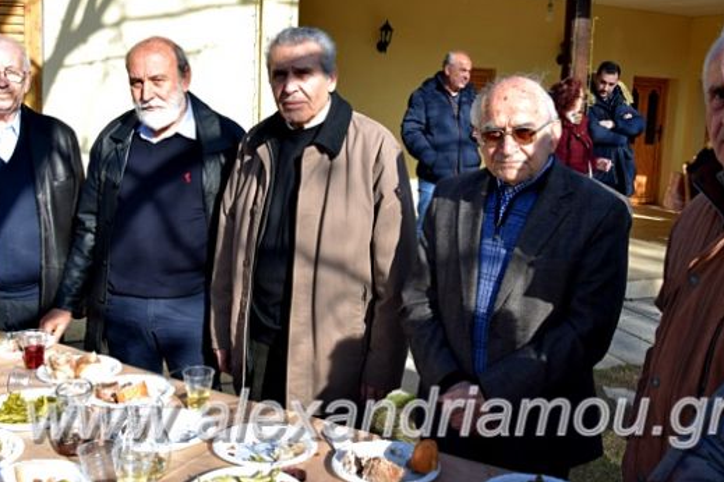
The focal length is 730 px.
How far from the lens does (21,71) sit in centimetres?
312

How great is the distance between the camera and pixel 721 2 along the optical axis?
10.3 metres

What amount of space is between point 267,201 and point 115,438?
114cm

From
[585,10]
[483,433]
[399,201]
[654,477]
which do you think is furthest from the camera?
[585,10]

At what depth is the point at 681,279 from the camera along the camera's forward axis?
6.01 feet

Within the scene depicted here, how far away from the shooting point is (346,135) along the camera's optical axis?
2.80m

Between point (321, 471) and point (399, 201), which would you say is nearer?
point (321, 471)

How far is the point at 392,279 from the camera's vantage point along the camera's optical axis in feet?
9.07

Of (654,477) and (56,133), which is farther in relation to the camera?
(56,133)

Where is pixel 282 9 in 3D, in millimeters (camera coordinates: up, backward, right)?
(1732, -5382, -593)

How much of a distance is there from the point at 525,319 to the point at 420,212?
4.98m

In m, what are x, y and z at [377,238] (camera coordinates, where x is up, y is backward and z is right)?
(0.01, -2.76, 0.06)

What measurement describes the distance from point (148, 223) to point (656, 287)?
5.78 metres

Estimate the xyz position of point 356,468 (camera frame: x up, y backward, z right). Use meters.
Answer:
(-0.60, -1.97, -0.01)

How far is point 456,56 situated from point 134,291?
411 cm

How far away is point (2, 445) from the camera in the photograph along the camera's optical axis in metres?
2.06

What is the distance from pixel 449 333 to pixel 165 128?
1.54 meters

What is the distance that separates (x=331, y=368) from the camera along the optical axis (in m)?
2.76

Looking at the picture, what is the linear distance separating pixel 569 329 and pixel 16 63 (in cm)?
247

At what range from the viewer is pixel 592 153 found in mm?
6170

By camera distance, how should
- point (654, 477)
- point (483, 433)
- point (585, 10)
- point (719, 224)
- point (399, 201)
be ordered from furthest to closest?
1. point (585, 10)
2. point (399, 201)
3. point (483, 433)
4. point (719, 224)
5. point (654, 477)

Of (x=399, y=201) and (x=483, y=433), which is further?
(x=399, y=201)

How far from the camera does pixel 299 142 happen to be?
9.29 feet
